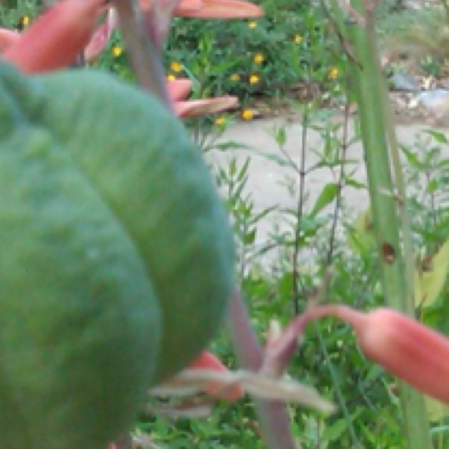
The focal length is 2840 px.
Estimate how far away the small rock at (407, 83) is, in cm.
221.4
